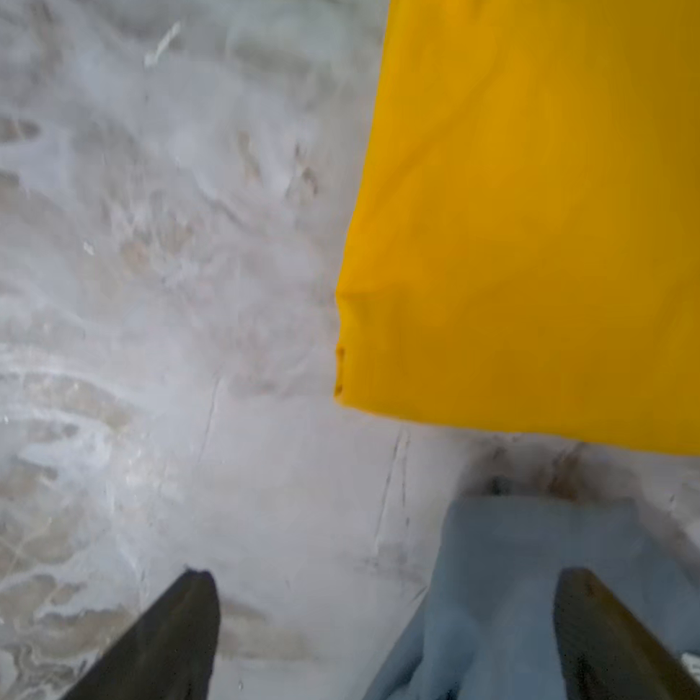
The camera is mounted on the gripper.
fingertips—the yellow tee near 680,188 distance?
around 0.163 m
